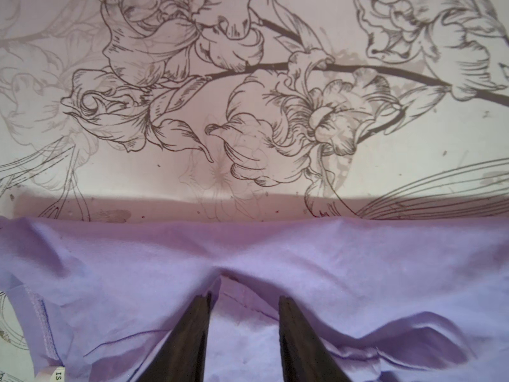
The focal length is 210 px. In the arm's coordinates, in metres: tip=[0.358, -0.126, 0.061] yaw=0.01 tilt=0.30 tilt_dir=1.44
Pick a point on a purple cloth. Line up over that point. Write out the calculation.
Purple cloth: pixel (425, 300)
Where the gripper would land: (242, 266)
Error right in the image ≈ 0.113 m
Error up in the image ≈ -0.021 m
Image right, in the arm's axes = (cos(yaw), sin(yaw)) = (cos(0.01), sin(0.01)) = (1.000, 0.010)
Image up, in the arm's axes = (-sin(yaw), cos(yaw)) = (-0.010, 1.000)
Move = error right × image right + error up × image up = 0.113 × (1.000, 0.010) + (-0.021) × (-0.010, 1.000) = (0.113, -0.020) m
Target = tip + move = (0.358, -0.126) + (0.113, -0.020) = (0.471, -0.146) m
Length of the move = √(0.113² + (-0.020)²) = 0.115 m
Lined up already (within 0.02 m)? 0.115 ≥ 0.02, so no
